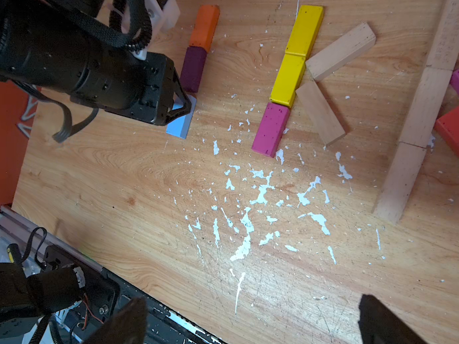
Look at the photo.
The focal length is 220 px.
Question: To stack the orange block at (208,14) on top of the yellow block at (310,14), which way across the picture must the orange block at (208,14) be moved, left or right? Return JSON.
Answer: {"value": "right"}

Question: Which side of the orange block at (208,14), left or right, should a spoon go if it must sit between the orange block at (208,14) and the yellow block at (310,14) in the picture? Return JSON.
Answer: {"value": "right"}

